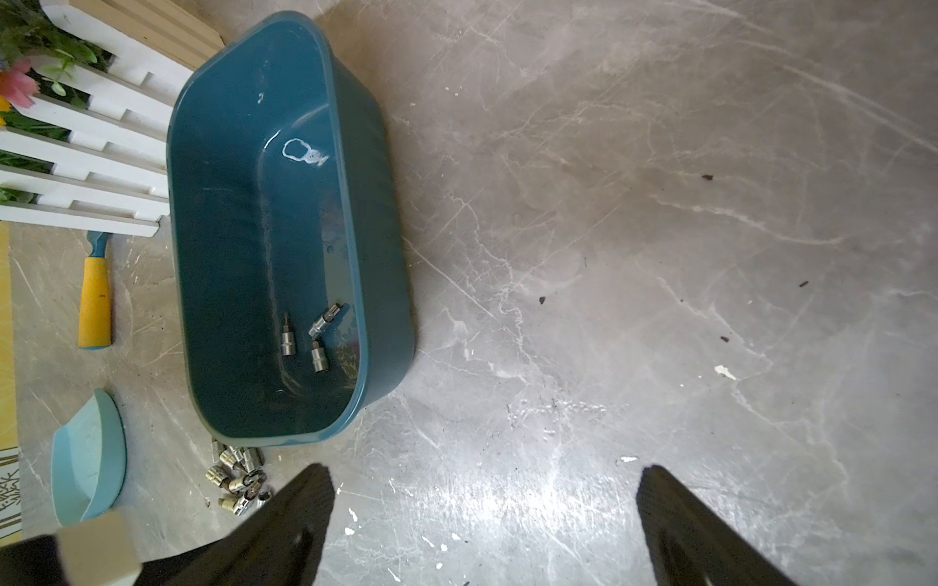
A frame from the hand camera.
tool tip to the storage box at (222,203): 11.9 inches
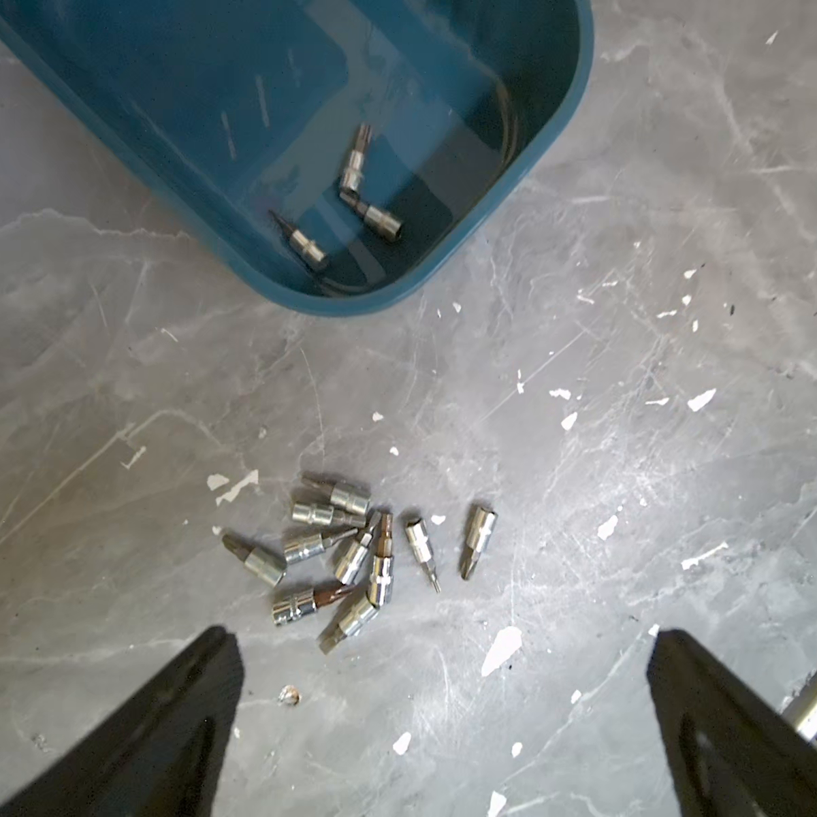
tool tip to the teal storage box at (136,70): 10.7 inches
